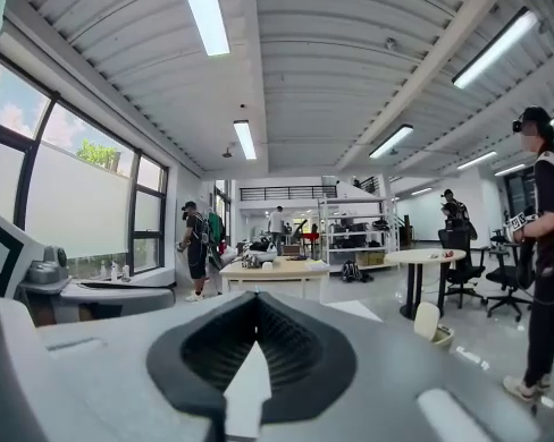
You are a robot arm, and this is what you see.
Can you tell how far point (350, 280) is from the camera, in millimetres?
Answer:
~3414 millimetres
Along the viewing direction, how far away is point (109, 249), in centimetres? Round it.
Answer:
~181 centimetres
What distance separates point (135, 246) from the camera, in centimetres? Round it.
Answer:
~241 centimetres
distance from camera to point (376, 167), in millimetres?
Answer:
~4079 millimetres
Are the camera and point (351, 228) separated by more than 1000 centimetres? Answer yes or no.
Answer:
No
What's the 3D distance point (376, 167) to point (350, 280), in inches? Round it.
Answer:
~115 inches
